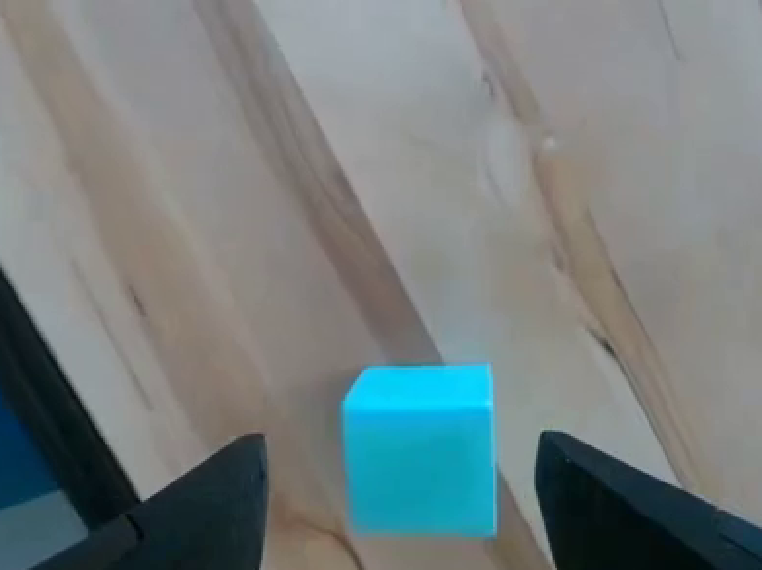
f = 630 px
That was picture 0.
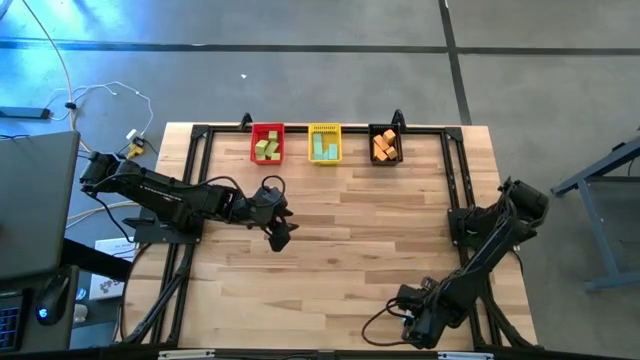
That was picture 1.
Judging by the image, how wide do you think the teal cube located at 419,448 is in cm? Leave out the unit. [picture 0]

3.1

